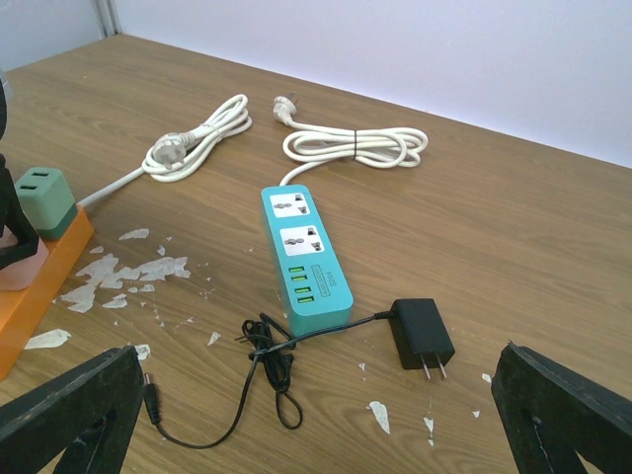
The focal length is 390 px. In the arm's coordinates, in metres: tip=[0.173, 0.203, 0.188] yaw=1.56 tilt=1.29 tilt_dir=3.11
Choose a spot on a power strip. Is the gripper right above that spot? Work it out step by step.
Power strip: at (304, 259)
Going straight down, the gripper lands: below the picture
Gap right in the picture ≈ -0.001 m
Gap up in the picture ≈ 0.179 m
Picture right, in the arm's axes = (cos(yaw), sin(yaw)) = (cos(1.56), sin(1.56)) = (0.011, 1.000)
Picture up, in the arm's axes = (-sin(yaw), cos(yaw)) = (-1.000, 0.011)
Move = gap right * picture right + gap up * picture up = -0.001 * (0.011, 1.000) + 0.179 * (-1.000, 0.011) = (-0.179, 0.001) m
New position = tip + move = (0.173, 0.203) + (-0.179, 0.001) = (-0.006, 0.204) m
Length of the move = sqrt((-0.179)^2 + 0.001^2) = 0.179 m
Lined up (within 0.02 m)? 0.179 >= 0.02, so no
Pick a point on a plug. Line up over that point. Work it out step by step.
Plug: at (424, 335)
Going straight down, the gripper lands: below the picture
Gap right in the picture ≈ 0.090 m
Gap up in the picture ≈ 0.113 m
Picture right, in the arm's axes = (cos(yaw), sin(yaw)) = (cos(1.56), sin(1.56)) = (0.011, 1.000)
Picture up, in the arm's axes = (-sin(yaw), cos(yaw)) = (-1.000, 0.011)
Move = gap right * picture right + gap up * picture up = 0.090 * (0.011, 1.000) + 0.113 * (-1.000, 0.011) = (-0.112, 0.091) m
New position = tip + move = (0.173, 0.203) + (-0.112, 0.091) = (0.061, 0.294) m
Length of the move = sqrt((-0.112)^2 + 0.091^2) = 0.144 m
Lined up before moving (within 0.02 m)? 0.144 >= 0.02, so no
